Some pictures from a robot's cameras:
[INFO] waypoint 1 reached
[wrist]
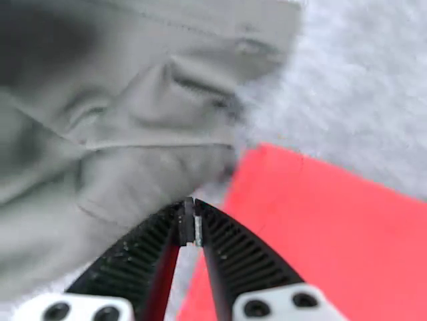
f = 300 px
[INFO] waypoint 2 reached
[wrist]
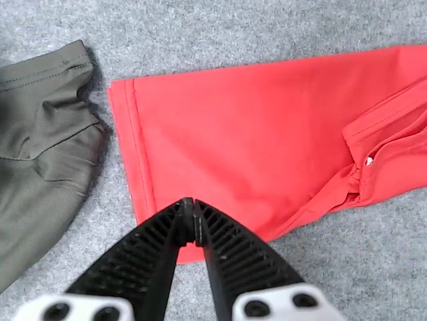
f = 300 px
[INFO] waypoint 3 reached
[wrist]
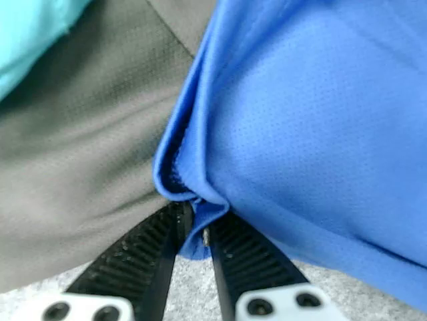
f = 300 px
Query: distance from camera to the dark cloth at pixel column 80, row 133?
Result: I'd say 11.2 cm.
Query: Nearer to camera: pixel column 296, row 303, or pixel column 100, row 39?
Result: Pixel column 296, row 303, by the look of it.
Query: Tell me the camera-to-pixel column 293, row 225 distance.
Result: I'd estimate 12.3 cm.
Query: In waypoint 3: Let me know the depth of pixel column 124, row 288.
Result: Approximately 8.1 cm.
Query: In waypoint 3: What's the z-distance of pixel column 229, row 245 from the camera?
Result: Its depth is about 9.9 cm.
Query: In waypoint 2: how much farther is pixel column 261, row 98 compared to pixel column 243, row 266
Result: The gap is 16.9 cm.
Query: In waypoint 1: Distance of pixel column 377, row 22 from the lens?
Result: 13.7 cm, roughly.
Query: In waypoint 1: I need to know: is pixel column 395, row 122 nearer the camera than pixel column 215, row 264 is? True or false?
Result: False
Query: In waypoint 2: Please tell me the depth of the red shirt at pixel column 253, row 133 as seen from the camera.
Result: Depth: 26.0 cm.
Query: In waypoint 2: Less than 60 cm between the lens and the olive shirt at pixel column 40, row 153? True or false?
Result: True
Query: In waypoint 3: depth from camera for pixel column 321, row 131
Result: 10.9 cm.
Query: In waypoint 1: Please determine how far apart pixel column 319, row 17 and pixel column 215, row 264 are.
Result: My estimate is 11.3 cm.
